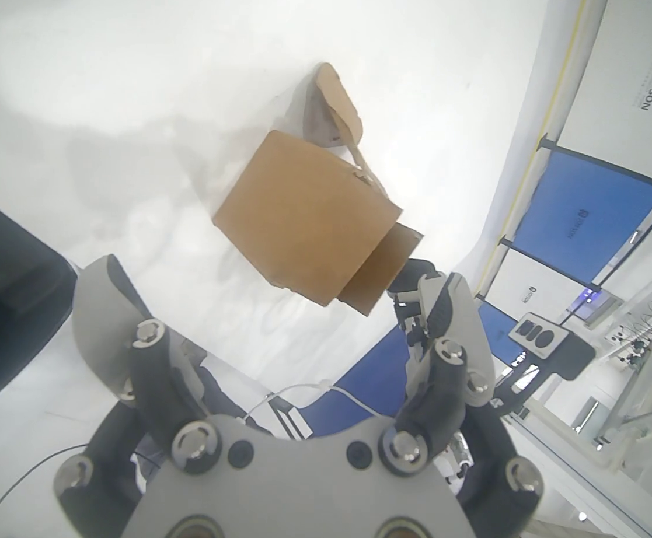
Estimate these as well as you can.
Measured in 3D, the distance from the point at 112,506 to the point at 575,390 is 758.2 centimeters.
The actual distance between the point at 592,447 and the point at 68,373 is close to 695.5 centimeters.
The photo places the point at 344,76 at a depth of 21.2 centimeters.
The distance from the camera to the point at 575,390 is 543.8 centimeters.
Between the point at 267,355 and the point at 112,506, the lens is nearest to the point at 112,506.
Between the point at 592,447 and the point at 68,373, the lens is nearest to the point at 68,373.
